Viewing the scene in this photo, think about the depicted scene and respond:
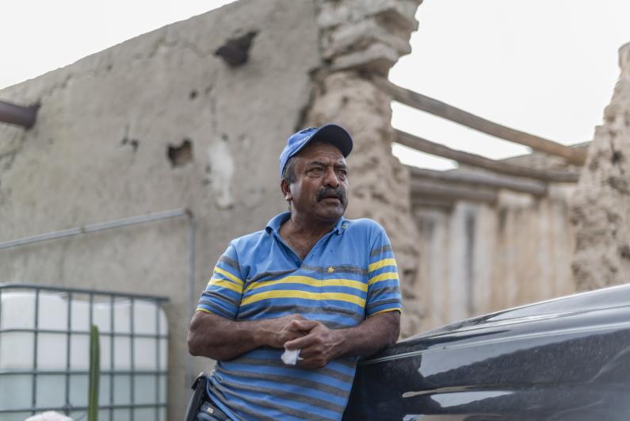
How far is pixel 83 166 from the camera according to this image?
5676mm

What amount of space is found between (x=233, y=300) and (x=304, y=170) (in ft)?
1.30

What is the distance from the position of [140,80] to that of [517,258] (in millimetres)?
2748

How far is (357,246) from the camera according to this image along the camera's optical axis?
215cm

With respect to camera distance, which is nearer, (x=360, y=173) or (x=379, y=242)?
(x=379, y=242)

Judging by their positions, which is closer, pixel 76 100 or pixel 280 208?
pixel 280 208

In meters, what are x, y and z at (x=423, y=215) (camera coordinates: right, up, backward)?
(0.66, -0.03, -4.95)

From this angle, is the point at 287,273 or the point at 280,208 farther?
the point at 280,208

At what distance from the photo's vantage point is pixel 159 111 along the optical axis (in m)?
5.15

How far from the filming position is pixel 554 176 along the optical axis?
5562mm

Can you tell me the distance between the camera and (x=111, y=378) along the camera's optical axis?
15.1ft

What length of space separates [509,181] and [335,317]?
3606 millimetres

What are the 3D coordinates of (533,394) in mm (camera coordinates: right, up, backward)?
(398, -334, -1474)

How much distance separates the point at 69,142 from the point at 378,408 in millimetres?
4533

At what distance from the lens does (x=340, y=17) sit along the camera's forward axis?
167 inches

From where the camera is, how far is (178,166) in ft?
16.4

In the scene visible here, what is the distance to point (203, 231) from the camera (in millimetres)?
4754

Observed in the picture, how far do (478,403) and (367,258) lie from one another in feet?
2.11

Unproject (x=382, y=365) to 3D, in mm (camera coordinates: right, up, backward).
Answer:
(158, -362, -1898)

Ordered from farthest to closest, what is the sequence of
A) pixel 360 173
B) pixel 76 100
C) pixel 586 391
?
1. pixel 76 100
2. pixel 360 173
3. pixel 586 391

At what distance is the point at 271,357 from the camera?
200 cm

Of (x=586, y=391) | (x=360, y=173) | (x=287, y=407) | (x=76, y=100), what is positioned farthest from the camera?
(x=76, y=100)

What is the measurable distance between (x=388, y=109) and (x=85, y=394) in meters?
2.28
